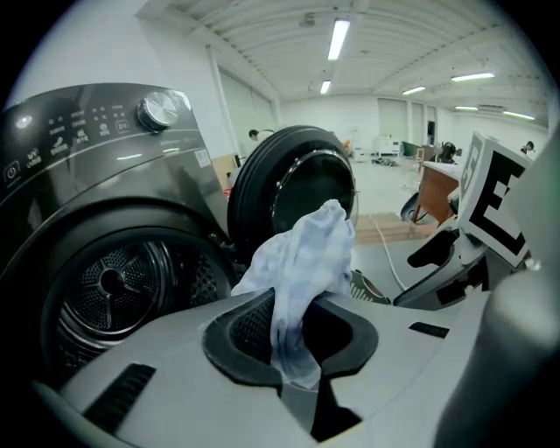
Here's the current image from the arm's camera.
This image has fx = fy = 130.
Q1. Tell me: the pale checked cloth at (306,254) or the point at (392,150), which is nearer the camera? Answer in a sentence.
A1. For the pale checked cloth at (306,254) versus the point at (392,150), closer to the camera is the pale checked cloth at (306,254).

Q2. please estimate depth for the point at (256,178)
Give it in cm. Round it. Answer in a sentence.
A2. Measured from the camera, the point at (256,178) is 23 centimeters away.

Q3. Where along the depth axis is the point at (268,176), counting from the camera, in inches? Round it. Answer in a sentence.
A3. From the viewpoint of this photo, the point at (268,176) is 9 inches away.

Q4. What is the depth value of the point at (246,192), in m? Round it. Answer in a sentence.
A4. The point at (246,192) appears at a camera distance of 0.23 meters.

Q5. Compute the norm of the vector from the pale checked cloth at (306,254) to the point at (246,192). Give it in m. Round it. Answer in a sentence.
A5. The vector from the pale checked cloth at (306,254) to the point at (246,192) has a length of 0.18 meters.

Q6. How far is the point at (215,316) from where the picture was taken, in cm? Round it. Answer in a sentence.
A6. In this image, the depth of the point at (215,316) is roughly 6 centimeters.

